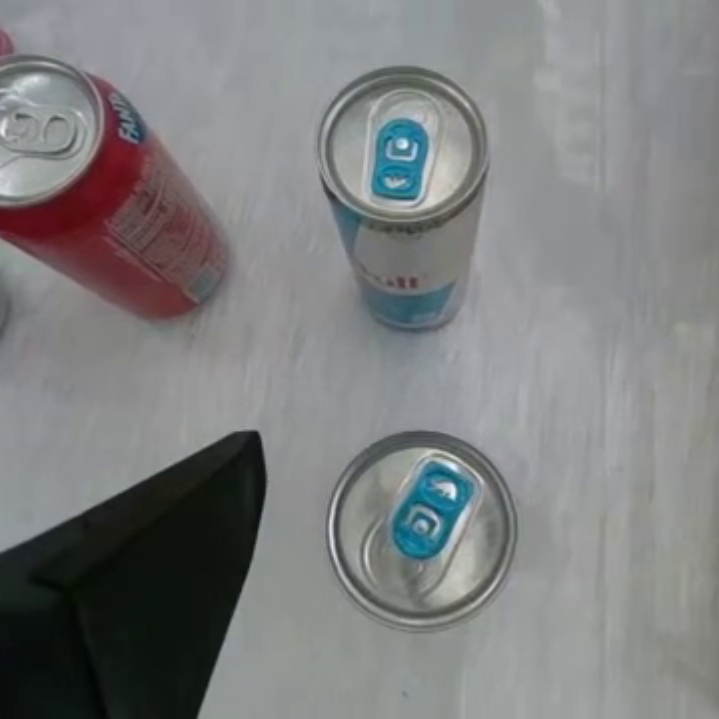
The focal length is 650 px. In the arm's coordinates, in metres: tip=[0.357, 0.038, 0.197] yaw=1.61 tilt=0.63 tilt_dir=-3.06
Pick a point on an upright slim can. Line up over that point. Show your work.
Upright slim can: at (418, 528)
Where the gripper would land: (480, 498)
Gap right in the image ≈ -0.016 m
Gap up in the image ≈ -0.007 m
Image right, in the arm's axes = (cos(yaw), sin(yaw)) = (cos(1.61), sin(1.61)) = (-0.039, 0.999)
Image up, in the arm's axes = (-sin(yaw), cos(yaw)) = (-0.999, -0.039)
Move = gap right · image right + gap up · image up = -0.016 · (-0.039, 0.999) + (-0.007) · (-0.999, -0.039) = (0.008, -0.016) m
New position = tip + move = (0.357, 0.038) + (0.008, -0.016) = (0.365, 0.022) m
Distance to move = √(0.008² + (-0.016)²) = 0.018 m
Lined up already (within 0.02 m)? 0.018 < 0.02, so yes
